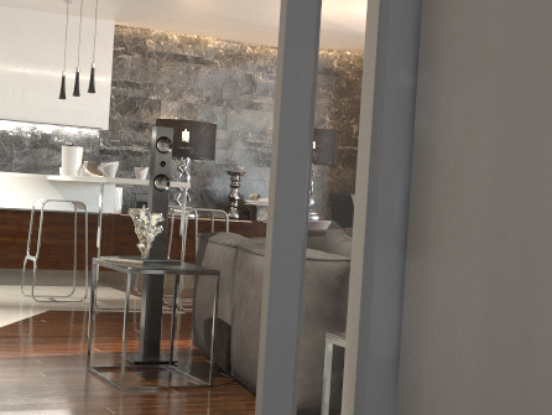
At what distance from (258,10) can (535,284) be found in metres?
7.92

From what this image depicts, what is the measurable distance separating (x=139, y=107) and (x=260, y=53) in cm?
144

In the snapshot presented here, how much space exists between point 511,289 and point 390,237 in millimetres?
475

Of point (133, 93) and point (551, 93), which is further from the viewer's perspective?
point (133, 93)

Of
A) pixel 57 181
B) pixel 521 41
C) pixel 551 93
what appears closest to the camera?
pixel 551 93

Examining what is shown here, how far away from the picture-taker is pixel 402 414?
2064mm

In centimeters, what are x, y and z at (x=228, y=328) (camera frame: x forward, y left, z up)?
(559, 24, -62)

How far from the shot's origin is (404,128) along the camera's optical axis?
6.90 ft

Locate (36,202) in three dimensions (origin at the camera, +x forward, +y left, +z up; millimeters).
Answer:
(8901, 1900, 39)

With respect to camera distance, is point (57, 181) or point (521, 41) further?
point (57, 181)

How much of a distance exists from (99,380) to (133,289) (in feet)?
16.3

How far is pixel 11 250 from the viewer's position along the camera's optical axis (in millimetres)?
9857

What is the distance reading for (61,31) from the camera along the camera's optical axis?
10.3m

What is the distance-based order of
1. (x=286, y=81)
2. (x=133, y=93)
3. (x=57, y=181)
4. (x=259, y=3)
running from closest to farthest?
(x=286, y=81) < (x=259, y=3) < (x=57, y=181) < (x=133, y=93)

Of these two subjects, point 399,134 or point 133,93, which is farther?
point 133,93

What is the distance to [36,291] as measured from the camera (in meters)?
9.46

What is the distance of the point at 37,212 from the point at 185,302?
1703mm

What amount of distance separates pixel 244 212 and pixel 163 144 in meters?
5.58

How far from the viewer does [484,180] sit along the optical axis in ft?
5.81

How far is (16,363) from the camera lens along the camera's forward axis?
5675 mm

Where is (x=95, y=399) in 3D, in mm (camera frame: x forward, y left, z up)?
(4824, 779, -836)

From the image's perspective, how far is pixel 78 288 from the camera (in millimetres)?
10022

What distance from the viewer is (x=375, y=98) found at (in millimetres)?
2092
